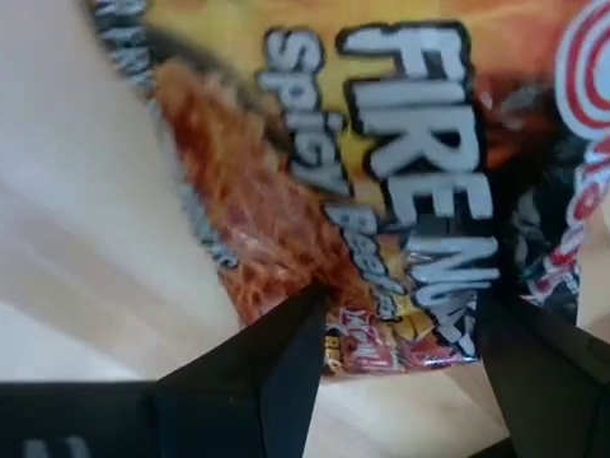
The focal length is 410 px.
What up/down adjustment of the end effector, in its own frame, centers it on the red-black Maruchan packet @ column 385, row 166 (centimetres)?
up: 4.0 cm
Relative to my fingertips, how far to the side is the red-black Maruchan packet @ column 385, row 166 (centimetres)?
left: 0.6 cm
How far is the red-black Maruchan packet @ column 385, row 166 from where the picture was taken (centimetres)?
7.6 cm
